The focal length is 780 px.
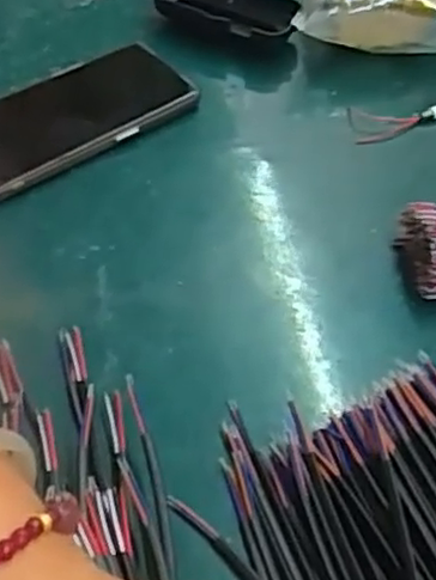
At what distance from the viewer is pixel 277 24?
1.776 ft

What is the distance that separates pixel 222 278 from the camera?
429 mm

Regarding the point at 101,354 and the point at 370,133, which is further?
the point at 370,133

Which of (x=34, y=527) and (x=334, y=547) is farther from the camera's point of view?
(x=334, y=547)

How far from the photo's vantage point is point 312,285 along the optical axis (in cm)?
42.9

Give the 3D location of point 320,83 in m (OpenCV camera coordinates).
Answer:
(0.075, -0.151, 0.552)

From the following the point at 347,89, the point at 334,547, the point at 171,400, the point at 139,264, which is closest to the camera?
the point at 334,547

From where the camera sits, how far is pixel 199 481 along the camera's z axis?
14.40 inches

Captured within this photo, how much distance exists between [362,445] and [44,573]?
0.515 ft

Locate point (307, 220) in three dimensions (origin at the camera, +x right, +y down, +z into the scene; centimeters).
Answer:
(5.2, -4.1, 45.3)

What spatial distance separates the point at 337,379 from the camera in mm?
390

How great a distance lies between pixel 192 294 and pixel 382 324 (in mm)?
103

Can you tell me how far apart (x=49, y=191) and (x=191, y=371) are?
14.5 centimetres

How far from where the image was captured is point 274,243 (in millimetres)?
442

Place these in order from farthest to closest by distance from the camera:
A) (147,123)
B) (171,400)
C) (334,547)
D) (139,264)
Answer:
(147,123) > (139,264) > (171,400) > (334,547)

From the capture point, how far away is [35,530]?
0.254 m

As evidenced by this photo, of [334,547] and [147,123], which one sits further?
[147,123]

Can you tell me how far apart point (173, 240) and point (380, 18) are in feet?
0.732

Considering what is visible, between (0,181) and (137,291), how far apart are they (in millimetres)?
106

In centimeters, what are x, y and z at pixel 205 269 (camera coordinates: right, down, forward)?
(-0.7, -1.2, 43.2)

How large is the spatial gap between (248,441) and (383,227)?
0.526ft

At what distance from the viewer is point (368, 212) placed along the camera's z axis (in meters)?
0.463

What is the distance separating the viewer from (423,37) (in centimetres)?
52.5
